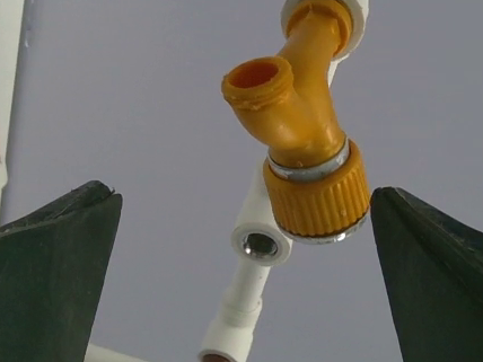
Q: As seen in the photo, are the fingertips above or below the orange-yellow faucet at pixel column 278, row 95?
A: Below
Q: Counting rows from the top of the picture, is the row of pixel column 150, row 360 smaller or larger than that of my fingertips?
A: Larger
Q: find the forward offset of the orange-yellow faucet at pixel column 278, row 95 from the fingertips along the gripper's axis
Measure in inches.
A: About 0.4 inches
